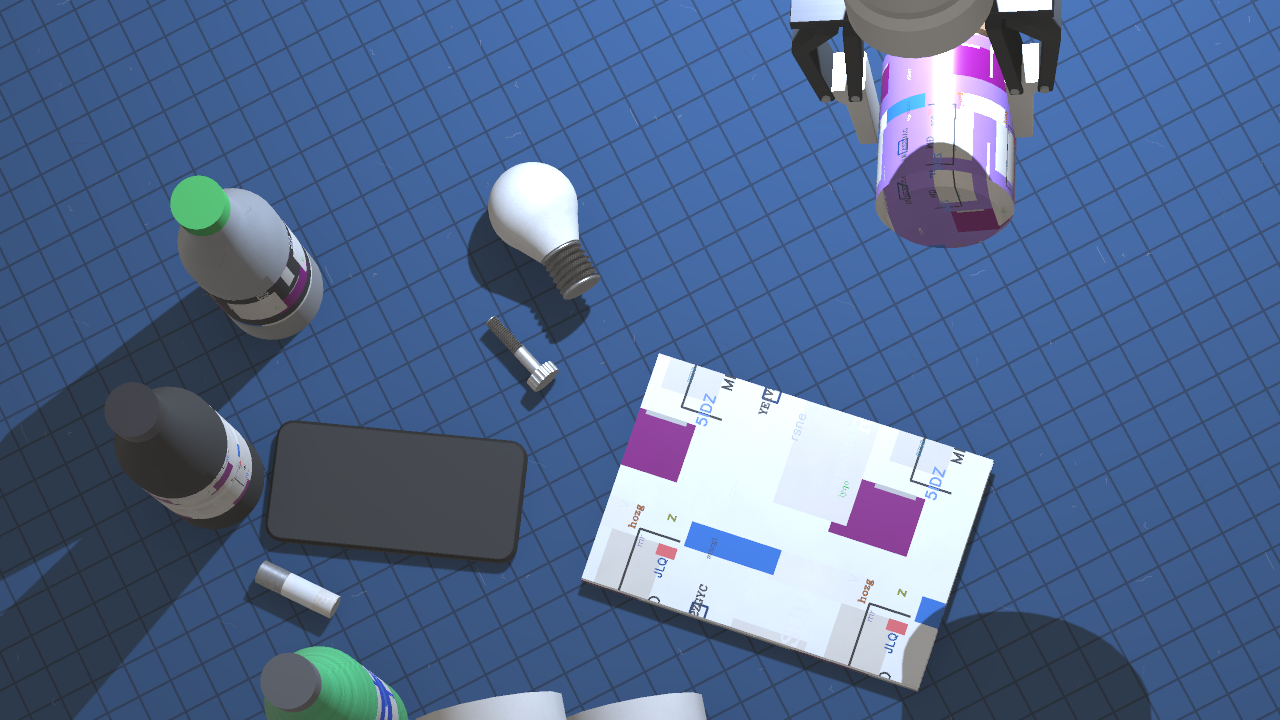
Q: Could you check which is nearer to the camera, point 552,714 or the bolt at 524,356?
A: point 552,714
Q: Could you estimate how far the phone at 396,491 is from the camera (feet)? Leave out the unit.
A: 8.1
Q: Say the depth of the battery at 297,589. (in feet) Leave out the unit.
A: 8.1
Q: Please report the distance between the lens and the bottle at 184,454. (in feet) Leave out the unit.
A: 7.6
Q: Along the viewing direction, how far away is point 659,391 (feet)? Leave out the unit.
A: 8.1
